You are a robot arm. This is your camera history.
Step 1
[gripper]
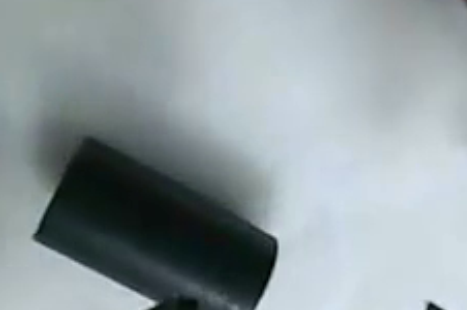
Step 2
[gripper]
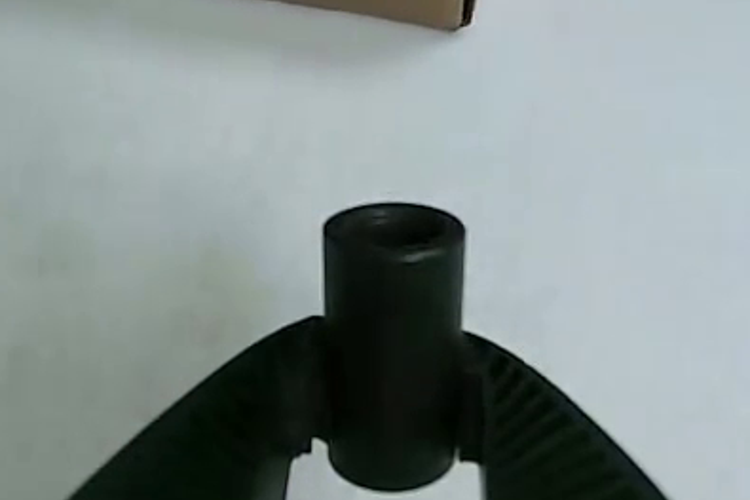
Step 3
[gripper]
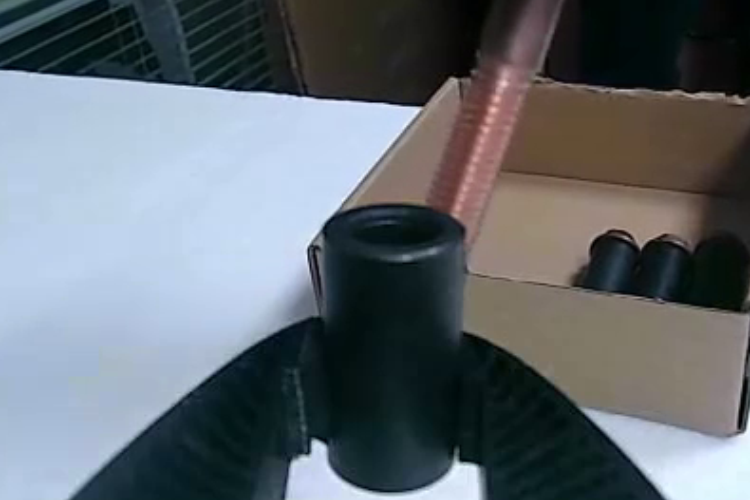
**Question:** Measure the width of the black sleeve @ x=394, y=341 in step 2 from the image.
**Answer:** approx. 21 mm

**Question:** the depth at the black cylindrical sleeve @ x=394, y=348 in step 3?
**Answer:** approx. 119 mm

